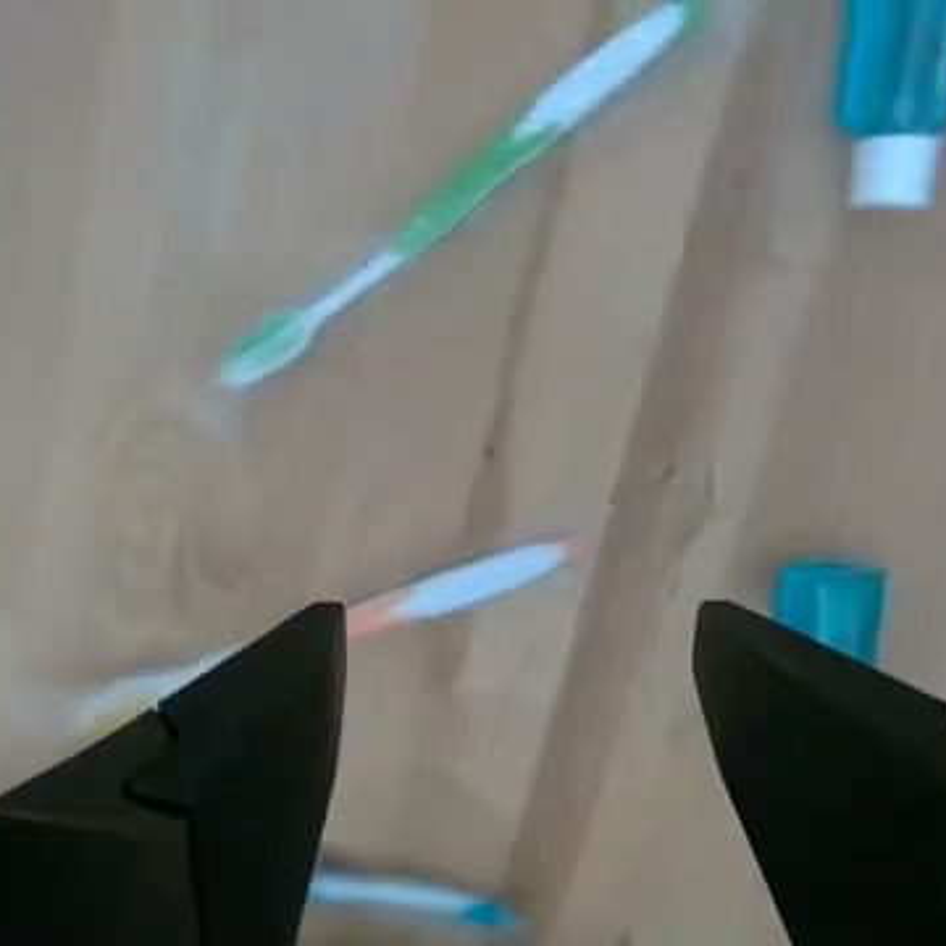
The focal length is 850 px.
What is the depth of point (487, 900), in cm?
32.5
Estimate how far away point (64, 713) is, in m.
0.303
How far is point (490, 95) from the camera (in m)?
0.256
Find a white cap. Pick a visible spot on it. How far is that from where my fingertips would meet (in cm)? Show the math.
Where the fingertips would meet: at (516, 630), depth ≈ 11.0 cm
White cap: at (894, 161), depth ≈ 24.6 cm
Forward = object depth - fingertip depth = 24.6 - 11.0 = 13.6 cm
Right of the fingertips ≈ 12.3 cm
Down from the fingertips ≈ -11.2 cm
Total distance = √(forward² + right² + down²) = √(13.6² + 12.3² + (-11.2)²) = 21.5 cm
